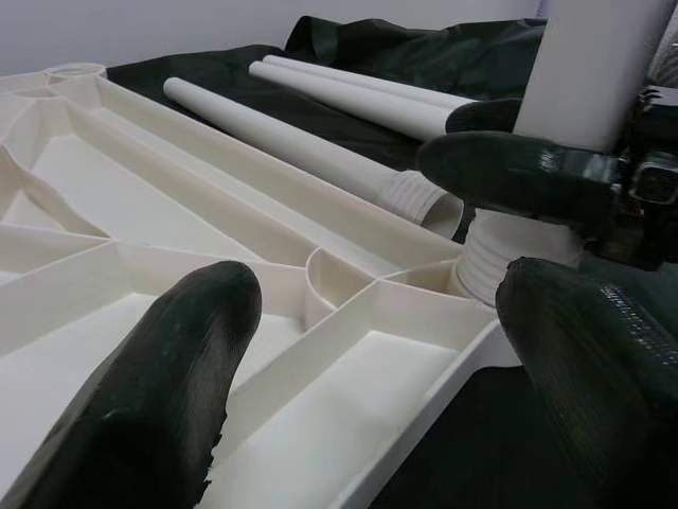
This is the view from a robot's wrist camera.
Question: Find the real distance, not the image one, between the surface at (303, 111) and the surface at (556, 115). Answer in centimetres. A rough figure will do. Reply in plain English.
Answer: The Euclidean distance from the surface at (303, 111) to the surface at (556, 115) measures 36 cm.

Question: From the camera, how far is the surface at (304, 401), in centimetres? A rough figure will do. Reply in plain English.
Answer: The range from the camera to the surface at (304, 401) is 15 cm.

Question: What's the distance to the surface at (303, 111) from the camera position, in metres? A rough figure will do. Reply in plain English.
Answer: The distance from the camera to the surface at (303, 111) is 0.44 m.

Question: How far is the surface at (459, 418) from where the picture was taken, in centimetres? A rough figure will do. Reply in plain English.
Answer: From the viewpoint of this photo, the surface at (459, 418) is 15 cm away.

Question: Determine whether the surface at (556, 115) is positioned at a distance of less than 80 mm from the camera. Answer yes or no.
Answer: no

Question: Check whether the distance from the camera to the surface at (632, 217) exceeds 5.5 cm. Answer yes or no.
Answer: yes

